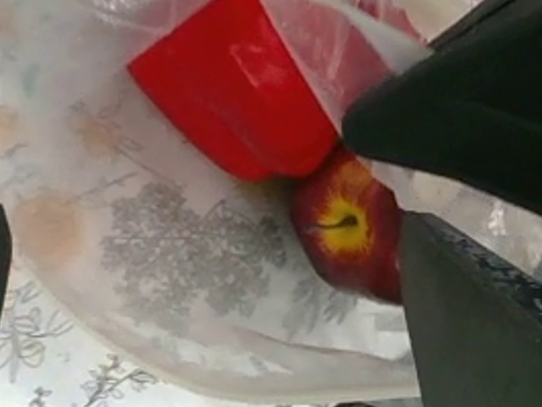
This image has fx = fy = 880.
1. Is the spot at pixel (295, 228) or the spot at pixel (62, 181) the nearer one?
In the depth comparison of the spot at pixel (295, 228) and the spot at pixel (62, 181), the closer one is the spot at pixel (62, 181).
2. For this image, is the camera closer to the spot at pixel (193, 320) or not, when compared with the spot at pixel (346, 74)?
No.
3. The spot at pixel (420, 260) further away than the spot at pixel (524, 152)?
No.
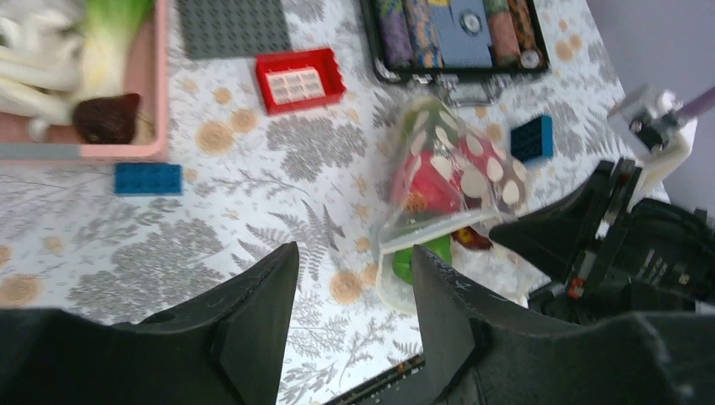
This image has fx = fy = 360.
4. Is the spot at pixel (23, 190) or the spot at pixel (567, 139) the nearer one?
In the depth comparison of the spot at pixel (23, 190) and the spot at pixel (567, 139), the closer one is the spot at pixel (23, 190).
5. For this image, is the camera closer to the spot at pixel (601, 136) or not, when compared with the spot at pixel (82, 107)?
No.
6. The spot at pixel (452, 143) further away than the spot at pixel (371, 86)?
No.
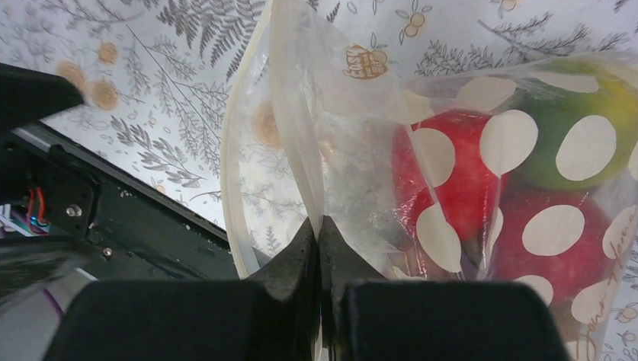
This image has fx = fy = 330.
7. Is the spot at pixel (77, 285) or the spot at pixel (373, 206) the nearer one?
In the depth comparison of the spot at pixel (77, 285) and the spot at pixel (373, 206), the closer one is the spot at pixel (373, 206).
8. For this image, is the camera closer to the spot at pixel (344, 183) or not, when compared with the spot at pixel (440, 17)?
No.
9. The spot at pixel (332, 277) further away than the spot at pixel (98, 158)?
No.
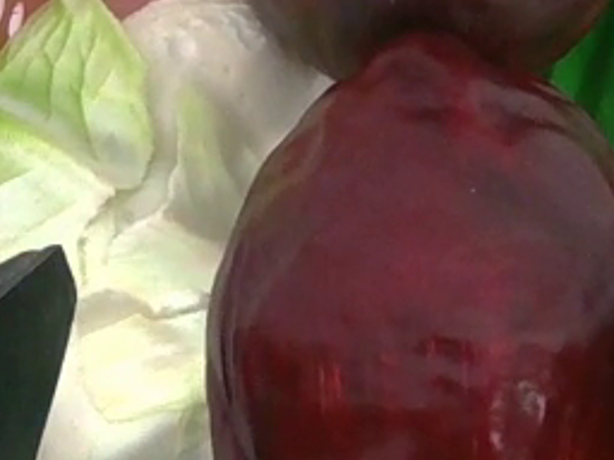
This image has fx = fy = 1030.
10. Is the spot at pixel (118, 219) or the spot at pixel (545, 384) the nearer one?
In the depth comparison of the spot at pixel (118, 219) and the spot at pixel (545, 384), the closer one is the spot at pixel (545, 384).
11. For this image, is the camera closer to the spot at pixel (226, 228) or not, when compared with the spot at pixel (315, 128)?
No.
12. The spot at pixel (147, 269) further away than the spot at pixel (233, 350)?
Yes.
